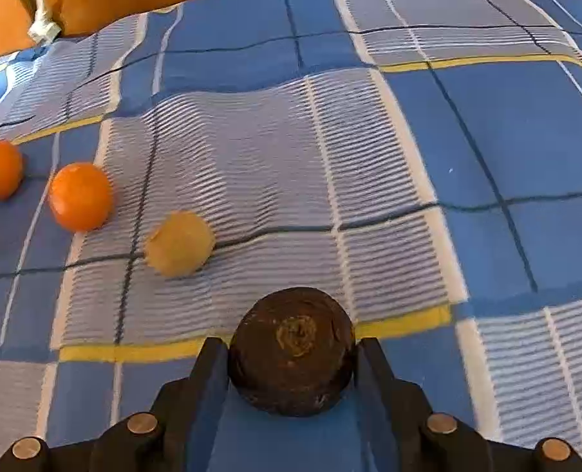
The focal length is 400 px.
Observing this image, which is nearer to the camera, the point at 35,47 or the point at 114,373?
the point at 114,373

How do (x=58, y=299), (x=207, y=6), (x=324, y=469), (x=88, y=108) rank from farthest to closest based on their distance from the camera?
(x=207, y=6)
(x=88, y=108)
(x=58, y=299)
(x=324, y=469)

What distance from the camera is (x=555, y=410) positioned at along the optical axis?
0.342ft

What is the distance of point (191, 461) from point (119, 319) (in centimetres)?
10.0

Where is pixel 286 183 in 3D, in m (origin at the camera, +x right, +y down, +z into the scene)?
(-0.002, -0.024, 0.179)

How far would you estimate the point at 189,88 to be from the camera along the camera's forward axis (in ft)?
0.740

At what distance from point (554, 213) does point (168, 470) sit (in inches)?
6.81

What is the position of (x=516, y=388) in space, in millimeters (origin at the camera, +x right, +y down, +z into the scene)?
(77, 52, 112)

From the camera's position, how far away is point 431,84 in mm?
203

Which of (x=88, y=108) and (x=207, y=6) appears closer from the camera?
(x=88, y=108)

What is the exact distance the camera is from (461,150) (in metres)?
0.173

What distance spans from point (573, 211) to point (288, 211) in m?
0.132

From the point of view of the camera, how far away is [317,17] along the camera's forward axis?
25.7cm

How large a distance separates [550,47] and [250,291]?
262mm

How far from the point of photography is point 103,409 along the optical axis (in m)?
0.131

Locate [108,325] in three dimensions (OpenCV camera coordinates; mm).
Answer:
(-77, 38, 152)

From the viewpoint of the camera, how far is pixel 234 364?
0.116 m

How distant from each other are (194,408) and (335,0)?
0.963 feet

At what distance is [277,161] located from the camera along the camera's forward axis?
187 millimetres

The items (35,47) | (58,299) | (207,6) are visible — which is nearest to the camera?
(58,299)

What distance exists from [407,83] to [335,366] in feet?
0.541

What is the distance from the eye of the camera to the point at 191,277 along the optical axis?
0.159 metres
